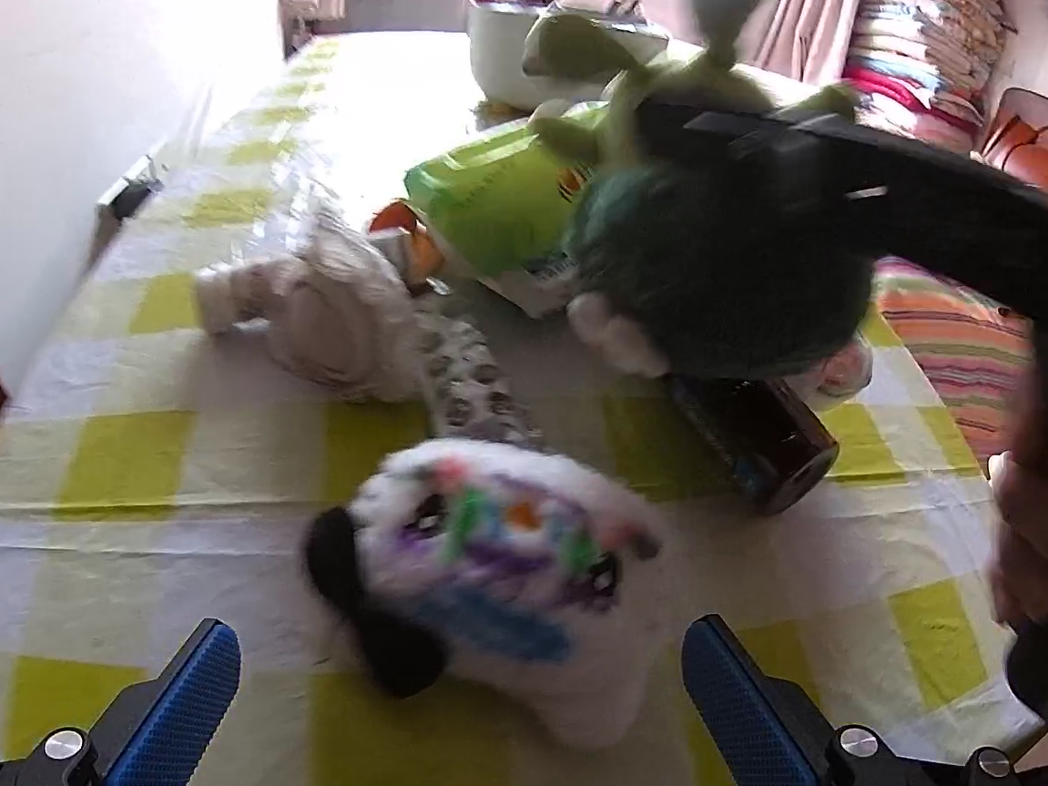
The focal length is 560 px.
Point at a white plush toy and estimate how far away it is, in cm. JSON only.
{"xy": [493, 588], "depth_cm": 13.2}
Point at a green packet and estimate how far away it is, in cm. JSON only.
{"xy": [502, 215], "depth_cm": 20.6}
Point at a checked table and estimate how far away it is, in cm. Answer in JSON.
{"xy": [201, 461], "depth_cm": 20.3}
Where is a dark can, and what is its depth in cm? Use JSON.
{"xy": [757, 443], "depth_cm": 18.3}
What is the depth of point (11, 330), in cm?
43.2
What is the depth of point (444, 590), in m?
0.134
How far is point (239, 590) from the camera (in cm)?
17.2
